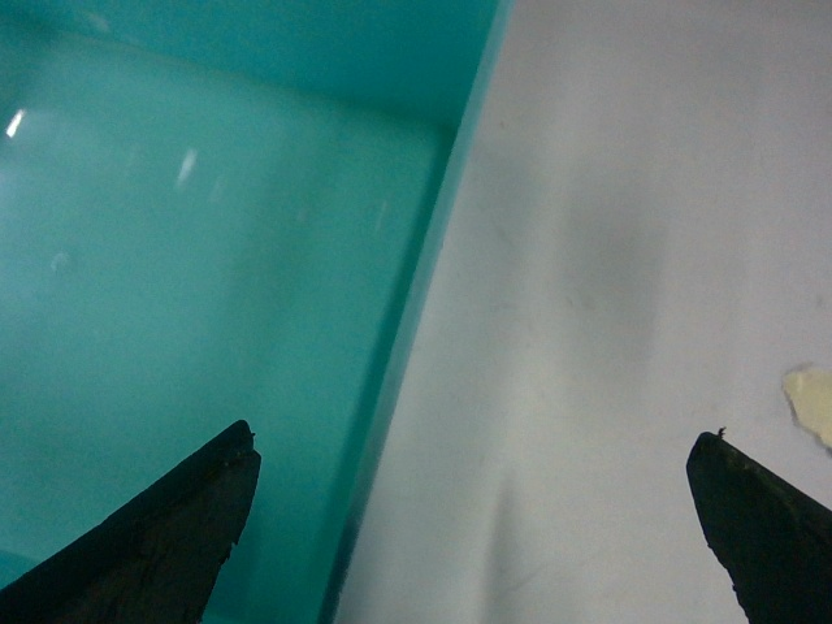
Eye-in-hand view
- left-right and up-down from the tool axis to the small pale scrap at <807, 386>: Right by 0.147 metres and down by 0.060 metres.
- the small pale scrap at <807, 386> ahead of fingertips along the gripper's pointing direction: 0.098 metres.
